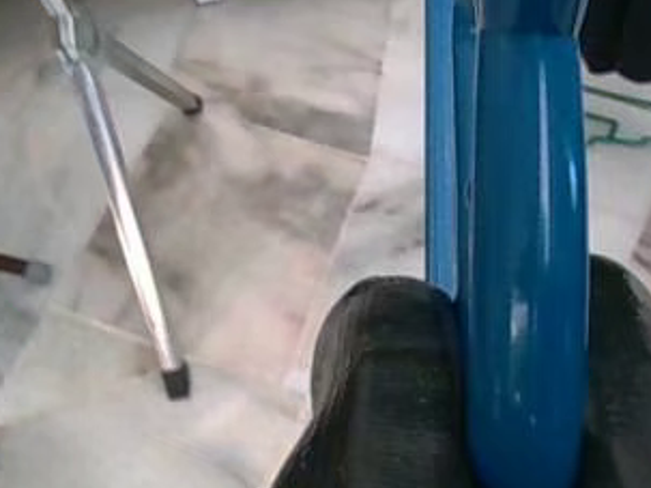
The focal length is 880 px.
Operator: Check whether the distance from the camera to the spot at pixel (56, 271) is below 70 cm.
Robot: nope
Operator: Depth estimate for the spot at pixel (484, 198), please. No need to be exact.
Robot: ~7 cm
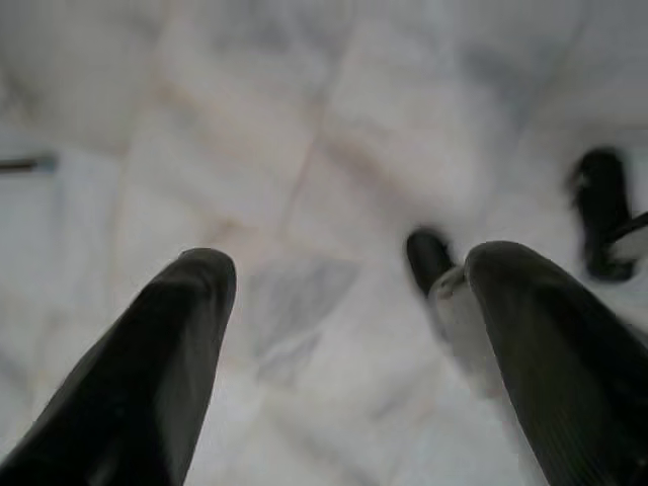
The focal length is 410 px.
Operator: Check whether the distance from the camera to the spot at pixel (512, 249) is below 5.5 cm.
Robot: nope
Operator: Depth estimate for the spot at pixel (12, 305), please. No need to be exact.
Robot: ~81 cm
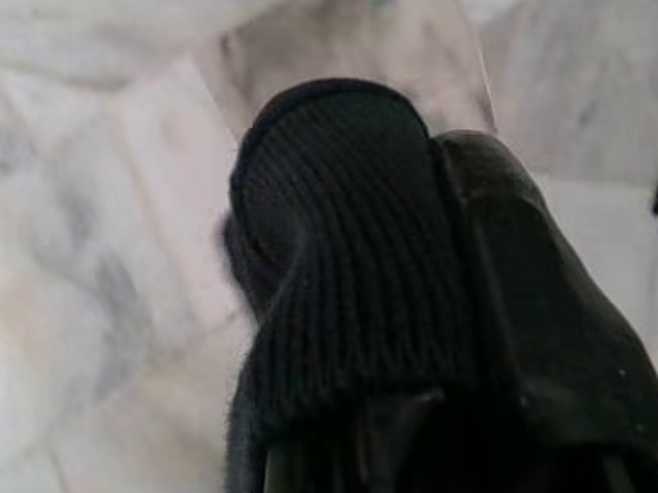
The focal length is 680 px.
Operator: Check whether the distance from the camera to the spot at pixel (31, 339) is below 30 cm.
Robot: nope
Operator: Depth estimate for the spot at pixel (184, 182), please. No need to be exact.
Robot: ~76 cm
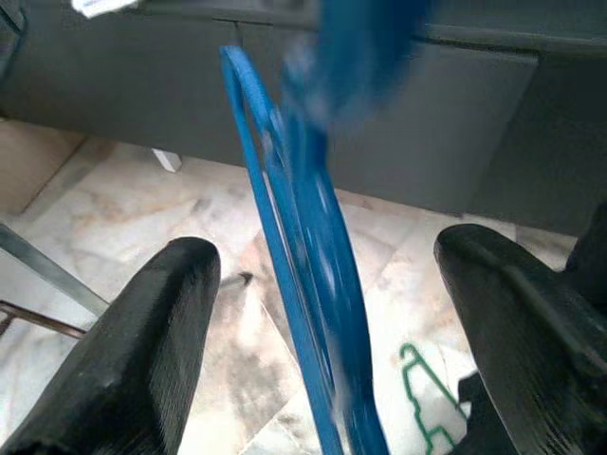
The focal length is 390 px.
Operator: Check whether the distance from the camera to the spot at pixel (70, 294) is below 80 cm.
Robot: yep
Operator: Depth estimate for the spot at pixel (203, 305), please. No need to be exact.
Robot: ~9 cm
